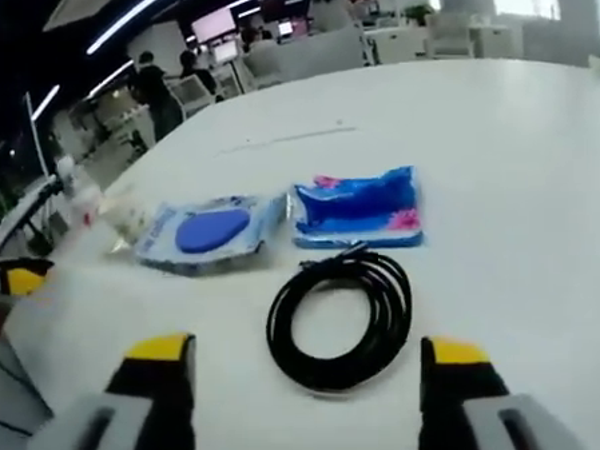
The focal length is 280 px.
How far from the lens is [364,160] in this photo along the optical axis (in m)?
0.378

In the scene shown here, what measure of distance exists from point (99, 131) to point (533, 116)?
6.038 meters

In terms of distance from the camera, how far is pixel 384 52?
8.022ft

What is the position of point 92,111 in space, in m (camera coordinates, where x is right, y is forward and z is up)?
(-4.053, 4.018, 2.168)

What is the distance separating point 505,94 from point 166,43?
19.083ft

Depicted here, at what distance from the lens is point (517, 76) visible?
52.6cm

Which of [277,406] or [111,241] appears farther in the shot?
[111,241]

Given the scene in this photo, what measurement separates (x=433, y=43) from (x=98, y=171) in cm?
537.5

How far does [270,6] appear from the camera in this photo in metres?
2.523

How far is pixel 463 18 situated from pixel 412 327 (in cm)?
323.5

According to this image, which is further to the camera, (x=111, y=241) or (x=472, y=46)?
(x=472, y=46)

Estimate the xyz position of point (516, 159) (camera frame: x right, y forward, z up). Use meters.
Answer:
(0.284, 0.280, 0.084)

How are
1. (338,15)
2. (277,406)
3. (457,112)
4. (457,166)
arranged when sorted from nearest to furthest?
(277,406)
(457,166)
(457,112)
(338,15)

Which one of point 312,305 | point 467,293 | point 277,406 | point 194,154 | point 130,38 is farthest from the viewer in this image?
point 130,38

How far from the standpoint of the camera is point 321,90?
77.4 cm

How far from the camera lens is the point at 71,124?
3770 mm

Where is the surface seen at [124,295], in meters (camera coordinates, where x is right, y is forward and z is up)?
(-0.227, 0.305, -0.094)

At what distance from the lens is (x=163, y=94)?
9.821ft

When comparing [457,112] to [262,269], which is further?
[457,112]

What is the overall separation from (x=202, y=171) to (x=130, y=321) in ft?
1.116

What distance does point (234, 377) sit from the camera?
19.1cm

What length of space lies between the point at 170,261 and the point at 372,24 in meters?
5.264

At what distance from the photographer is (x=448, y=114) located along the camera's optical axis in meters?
0.429
